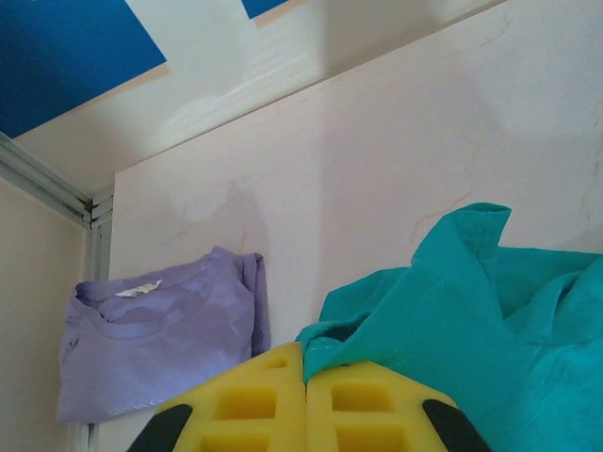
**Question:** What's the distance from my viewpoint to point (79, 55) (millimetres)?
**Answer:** 456 millimetres

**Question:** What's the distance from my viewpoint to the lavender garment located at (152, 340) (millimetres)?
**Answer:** 380 millimetres

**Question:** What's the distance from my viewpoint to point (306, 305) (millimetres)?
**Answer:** 396 millimetres

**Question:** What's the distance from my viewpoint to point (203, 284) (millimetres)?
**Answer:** 409 millimetres

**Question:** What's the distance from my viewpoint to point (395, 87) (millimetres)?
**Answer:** 515 millimetres

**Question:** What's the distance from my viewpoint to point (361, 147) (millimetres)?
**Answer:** 481 millimetres

